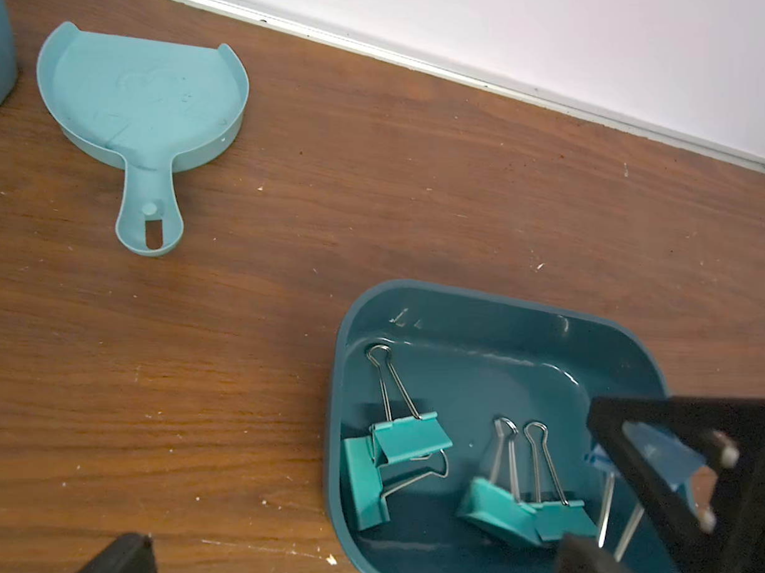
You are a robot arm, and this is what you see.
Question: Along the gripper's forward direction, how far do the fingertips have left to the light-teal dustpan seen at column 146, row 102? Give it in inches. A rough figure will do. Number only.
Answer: 11

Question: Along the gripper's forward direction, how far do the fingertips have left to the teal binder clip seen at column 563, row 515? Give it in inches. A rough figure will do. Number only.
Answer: 6

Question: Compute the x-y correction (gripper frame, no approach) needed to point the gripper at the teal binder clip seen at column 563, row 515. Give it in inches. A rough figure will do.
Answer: 6 right and 7 down

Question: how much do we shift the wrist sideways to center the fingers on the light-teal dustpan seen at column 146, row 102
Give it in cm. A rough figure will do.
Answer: 16 left

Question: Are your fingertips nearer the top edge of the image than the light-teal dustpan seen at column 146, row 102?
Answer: no

